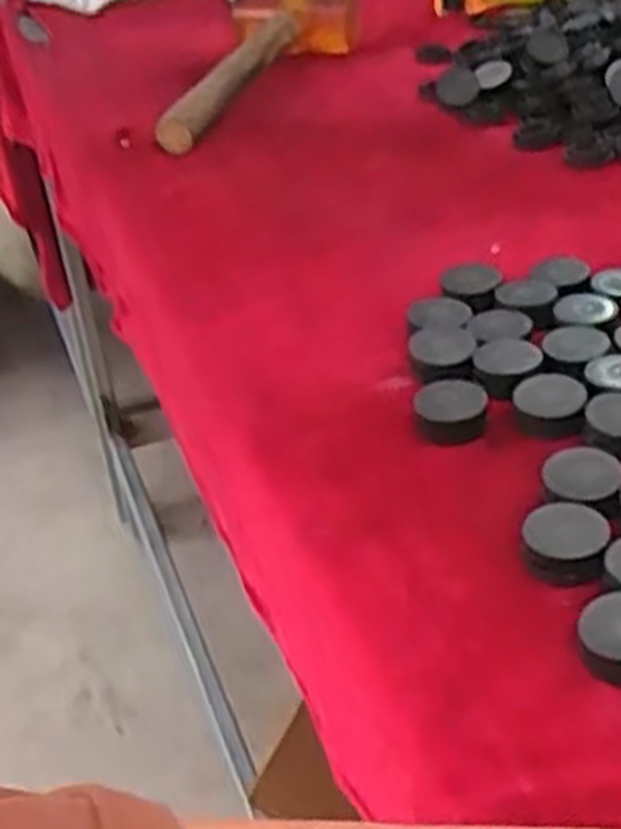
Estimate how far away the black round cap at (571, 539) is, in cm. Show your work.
Edges: (520, 538), (611, 538)
Real size ≈ 3.5 cm
Apparent size = 611 − 520 = 91 px
Focal length ≈ 1150 px
Distance from the camera = focal length × real size / apparent size = 1150 × 3.5 / 91 = 44.2 cm
